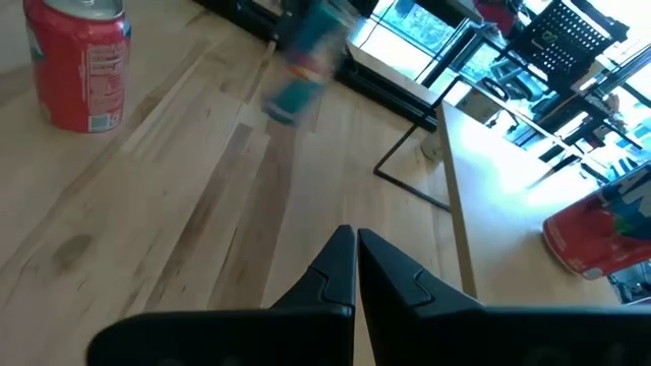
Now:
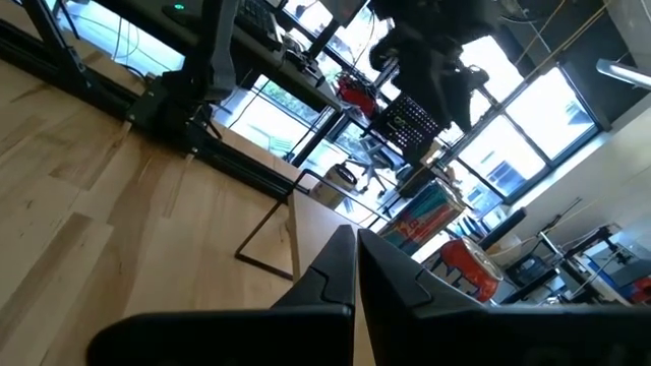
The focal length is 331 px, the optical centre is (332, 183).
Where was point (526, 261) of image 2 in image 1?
out of view
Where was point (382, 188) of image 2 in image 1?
[514, 122]
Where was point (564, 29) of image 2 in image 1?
out of view
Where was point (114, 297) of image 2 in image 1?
[277, 196]
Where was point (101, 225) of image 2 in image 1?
[260, 134]
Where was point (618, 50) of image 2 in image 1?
out of view
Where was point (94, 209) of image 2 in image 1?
[253, 121]
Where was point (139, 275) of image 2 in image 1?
[294, 180]
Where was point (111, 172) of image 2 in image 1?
[263, 88]
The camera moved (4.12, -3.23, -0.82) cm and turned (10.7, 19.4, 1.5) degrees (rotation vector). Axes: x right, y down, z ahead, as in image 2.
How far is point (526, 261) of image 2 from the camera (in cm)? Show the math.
In image 1: out of view, so can't triangulate
Depth by eye ≈ 417.4 cm
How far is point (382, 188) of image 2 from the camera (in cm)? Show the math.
In image 1: (514, 122)
Lens distortion: small
Corrected for the turn = (514, 122) rotated by (-10.7, -19.4, -1.5) degrees = (384, 185)
Disparity in y = 185 - 188 = -3 px, too small to triangulate
Depth by eye ≈ 373.2 cm
